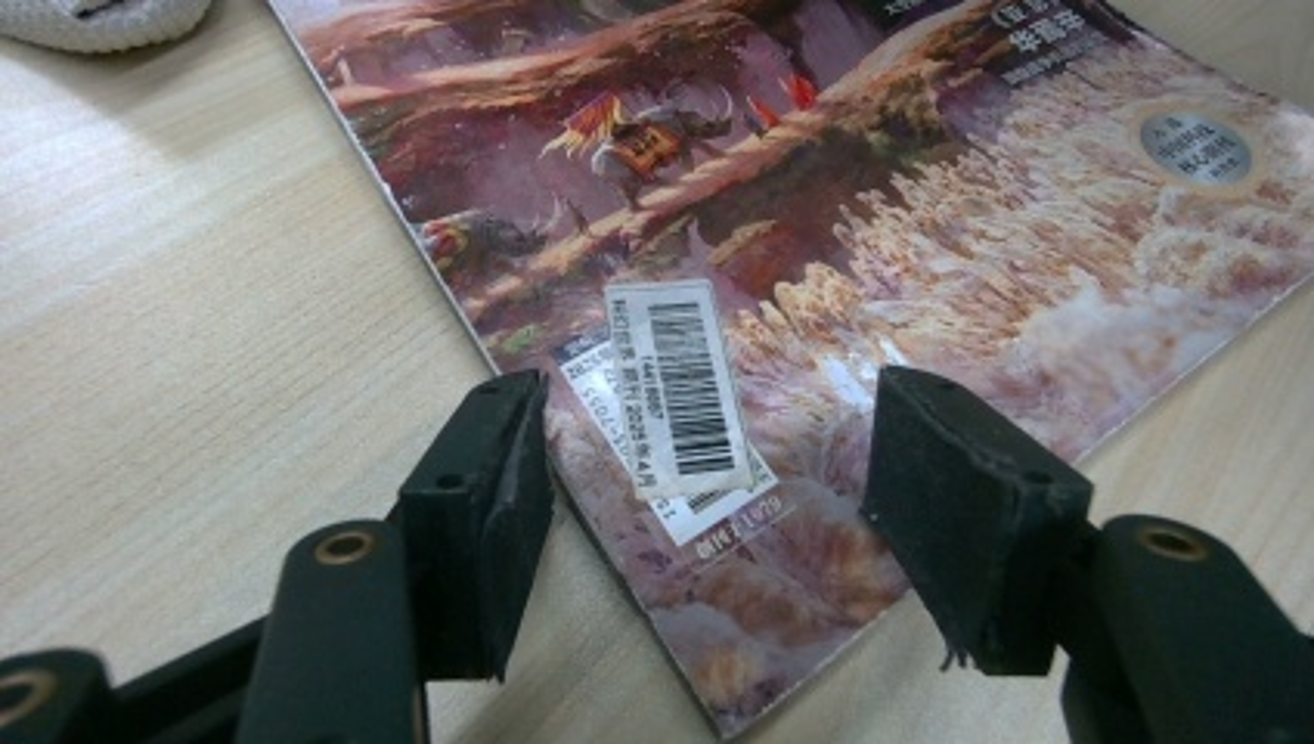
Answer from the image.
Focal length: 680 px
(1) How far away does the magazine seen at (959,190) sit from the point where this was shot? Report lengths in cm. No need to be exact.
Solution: 14 cm
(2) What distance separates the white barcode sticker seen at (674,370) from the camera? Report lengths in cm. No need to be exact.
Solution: 12 cm
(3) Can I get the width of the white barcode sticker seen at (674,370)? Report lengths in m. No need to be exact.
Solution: 0.02 m
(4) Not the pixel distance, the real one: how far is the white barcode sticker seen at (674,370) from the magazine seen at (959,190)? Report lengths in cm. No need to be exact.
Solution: 8 cm
